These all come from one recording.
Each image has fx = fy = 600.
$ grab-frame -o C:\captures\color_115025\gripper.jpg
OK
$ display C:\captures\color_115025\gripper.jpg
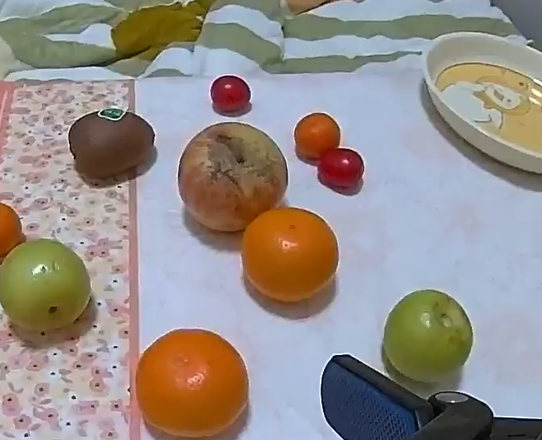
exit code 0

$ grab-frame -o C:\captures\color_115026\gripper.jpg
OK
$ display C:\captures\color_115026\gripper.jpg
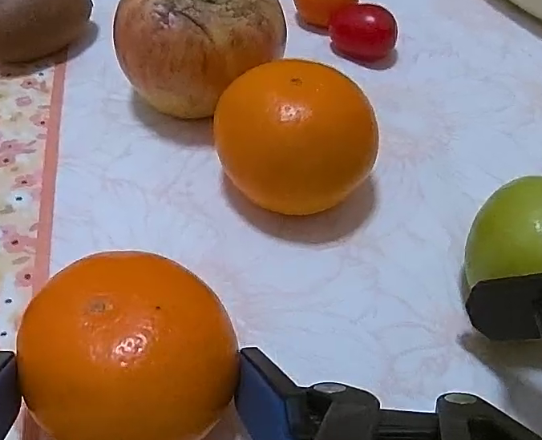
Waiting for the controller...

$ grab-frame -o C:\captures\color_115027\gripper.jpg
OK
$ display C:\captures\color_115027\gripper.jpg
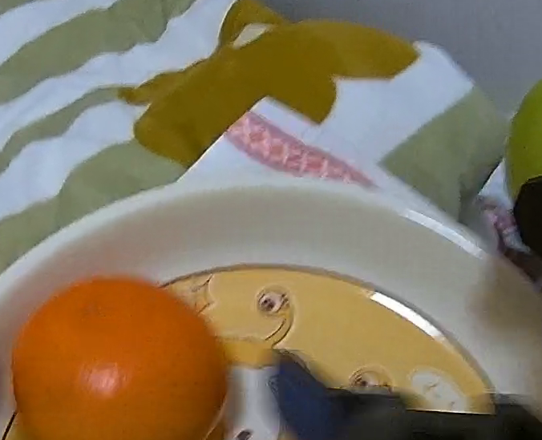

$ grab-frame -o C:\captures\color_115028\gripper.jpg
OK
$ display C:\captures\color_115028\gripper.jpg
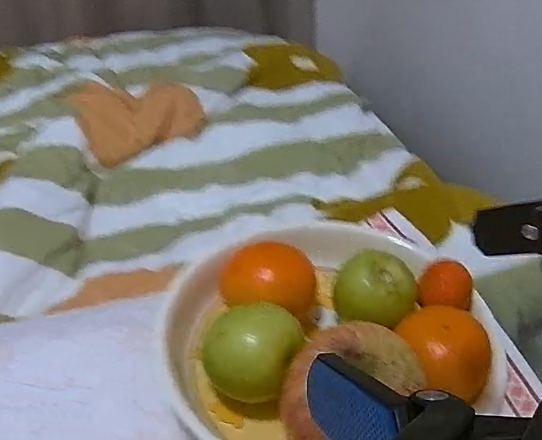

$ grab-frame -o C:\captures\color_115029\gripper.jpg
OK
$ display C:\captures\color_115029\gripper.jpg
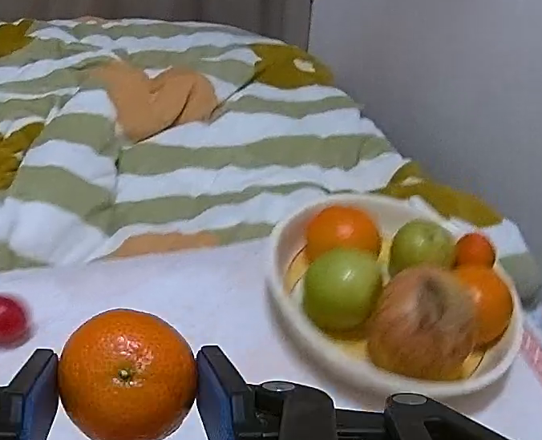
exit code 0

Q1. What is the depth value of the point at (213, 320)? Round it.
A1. Approximately 40 cm.

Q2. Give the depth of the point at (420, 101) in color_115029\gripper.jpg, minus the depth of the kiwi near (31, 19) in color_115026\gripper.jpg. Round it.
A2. 92 cm.

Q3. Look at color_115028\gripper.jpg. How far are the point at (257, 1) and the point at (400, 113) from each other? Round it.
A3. Approximately 54 cm.

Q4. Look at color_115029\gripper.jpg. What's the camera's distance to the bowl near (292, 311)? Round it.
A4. Approximately 37 cm.

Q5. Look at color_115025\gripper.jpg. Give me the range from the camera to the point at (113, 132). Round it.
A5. Approximately 41 cm.

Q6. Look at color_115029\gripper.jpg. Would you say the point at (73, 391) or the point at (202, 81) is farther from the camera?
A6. The point at (202, 81).

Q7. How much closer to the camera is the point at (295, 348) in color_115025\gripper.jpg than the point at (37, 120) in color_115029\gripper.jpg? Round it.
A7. 52 cm.

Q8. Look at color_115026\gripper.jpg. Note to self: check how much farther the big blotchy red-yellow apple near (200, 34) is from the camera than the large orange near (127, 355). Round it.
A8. Approximately 9 cm.

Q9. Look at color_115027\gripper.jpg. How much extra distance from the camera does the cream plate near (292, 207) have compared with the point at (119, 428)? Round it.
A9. Approximately 7 cm.

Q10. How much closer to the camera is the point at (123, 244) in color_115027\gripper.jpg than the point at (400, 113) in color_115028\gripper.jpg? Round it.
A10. 99 cm.

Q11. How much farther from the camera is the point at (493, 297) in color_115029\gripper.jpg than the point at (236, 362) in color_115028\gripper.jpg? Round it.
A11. 11 cm.

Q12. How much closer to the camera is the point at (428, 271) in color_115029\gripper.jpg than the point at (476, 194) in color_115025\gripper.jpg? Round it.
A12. 9 cm.

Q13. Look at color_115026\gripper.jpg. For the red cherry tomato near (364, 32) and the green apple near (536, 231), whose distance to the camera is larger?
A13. The red cherry tomato.

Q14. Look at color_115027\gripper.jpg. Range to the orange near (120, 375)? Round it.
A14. Approximately 13 cm.

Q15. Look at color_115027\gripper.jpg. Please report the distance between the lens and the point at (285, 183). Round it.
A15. Approximately 20 cm.

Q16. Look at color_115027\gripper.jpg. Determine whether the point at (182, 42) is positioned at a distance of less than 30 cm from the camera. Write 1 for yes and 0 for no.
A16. 0

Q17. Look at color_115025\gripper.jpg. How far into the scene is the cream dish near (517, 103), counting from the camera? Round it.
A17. Approximately 55 cm.

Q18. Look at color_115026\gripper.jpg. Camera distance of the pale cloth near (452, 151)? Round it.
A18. Approximately 26 cm.

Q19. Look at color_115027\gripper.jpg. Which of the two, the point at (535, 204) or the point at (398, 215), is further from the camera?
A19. The point at (398, 215).

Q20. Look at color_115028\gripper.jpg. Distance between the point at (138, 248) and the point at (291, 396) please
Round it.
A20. Approximately 47 cm.

